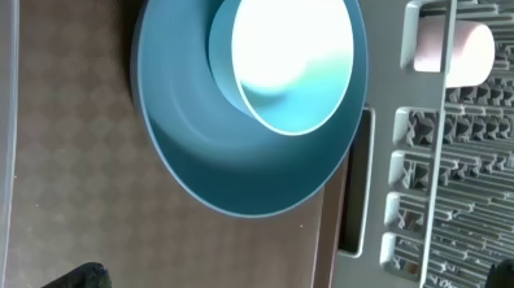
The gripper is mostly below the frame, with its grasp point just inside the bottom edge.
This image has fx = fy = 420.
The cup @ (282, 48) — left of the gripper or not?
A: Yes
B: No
A: Yes
